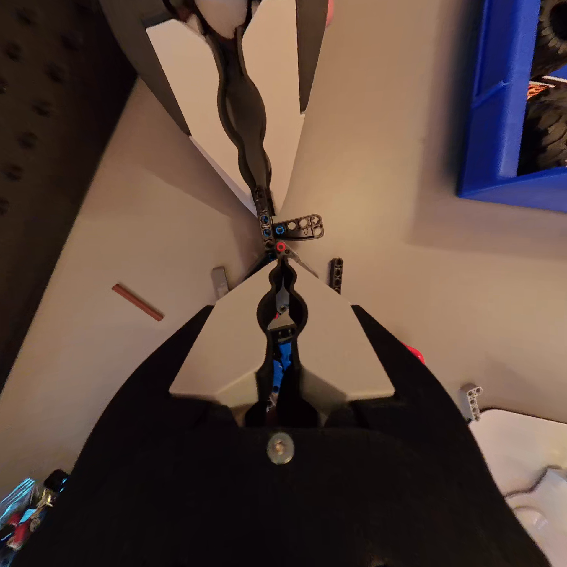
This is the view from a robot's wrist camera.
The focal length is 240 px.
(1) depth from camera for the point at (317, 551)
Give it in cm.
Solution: About 3.7 centimetres.
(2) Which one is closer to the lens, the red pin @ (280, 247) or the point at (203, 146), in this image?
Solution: Pretty sure it's the point at (203, 146).
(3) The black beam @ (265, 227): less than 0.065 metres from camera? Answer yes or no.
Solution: no
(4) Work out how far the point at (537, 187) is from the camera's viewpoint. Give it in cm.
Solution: Roughly 15.2 centimetres.
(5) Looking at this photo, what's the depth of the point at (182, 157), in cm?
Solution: It's 17.4 centimetres away.
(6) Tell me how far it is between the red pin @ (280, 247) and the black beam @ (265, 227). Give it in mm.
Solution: Straight line: 16 millimetres.
